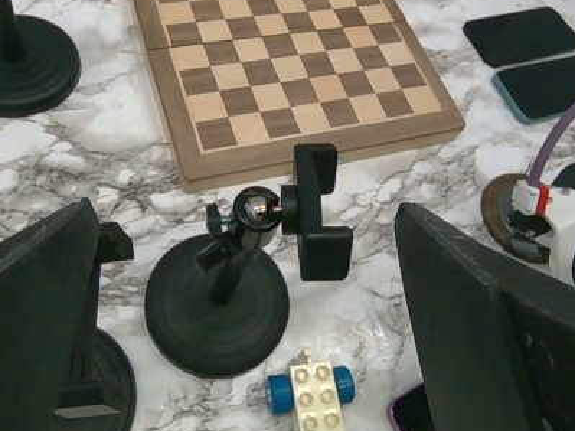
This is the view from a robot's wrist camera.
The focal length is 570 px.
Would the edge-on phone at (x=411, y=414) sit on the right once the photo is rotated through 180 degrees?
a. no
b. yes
a
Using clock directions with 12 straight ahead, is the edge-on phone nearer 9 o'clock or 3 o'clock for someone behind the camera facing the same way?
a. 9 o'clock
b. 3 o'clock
b
